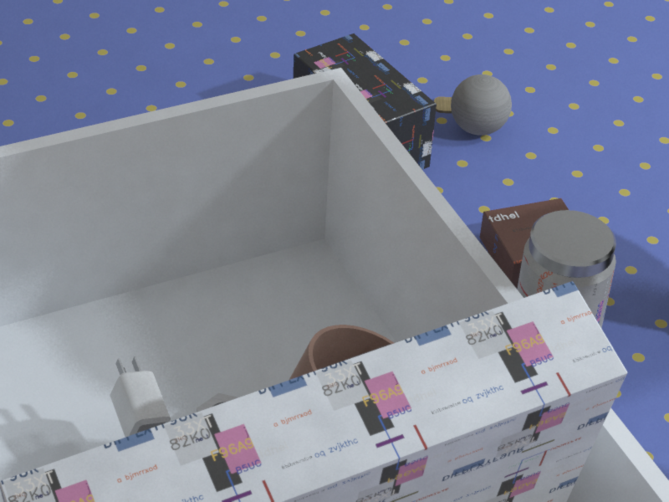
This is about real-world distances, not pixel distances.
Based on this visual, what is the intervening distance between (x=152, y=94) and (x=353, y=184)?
0.324 m

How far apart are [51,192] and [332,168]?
23.8 cm

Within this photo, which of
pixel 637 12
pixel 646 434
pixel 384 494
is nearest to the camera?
pixel 384 494

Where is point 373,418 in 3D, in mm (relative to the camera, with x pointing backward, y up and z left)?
(-787, -84, -20)

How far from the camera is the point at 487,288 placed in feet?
3.546

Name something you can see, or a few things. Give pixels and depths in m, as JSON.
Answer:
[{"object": "charger", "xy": [138, 400], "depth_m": 1.111}]

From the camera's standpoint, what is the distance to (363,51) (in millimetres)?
1448

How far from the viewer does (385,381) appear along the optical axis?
800 millimetres

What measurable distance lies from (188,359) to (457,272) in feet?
0.805

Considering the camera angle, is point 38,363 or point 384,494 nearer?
point 384,494

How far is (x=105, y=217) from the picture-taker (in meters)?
1.231

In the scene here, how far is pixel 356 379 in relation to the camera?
0.799 meters

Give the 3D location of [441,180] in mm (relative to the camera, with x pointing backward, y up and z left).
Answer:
(-1427, 64, -97)

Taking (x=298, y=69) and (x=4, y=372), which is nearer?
(x=4, y=372)

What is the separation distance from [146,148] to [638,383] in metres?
0.429

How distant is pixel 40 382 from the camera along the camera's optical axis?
1.212 meters

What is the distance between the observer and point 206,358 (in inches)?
48.80

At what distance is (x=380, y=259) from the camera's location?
4.095ft
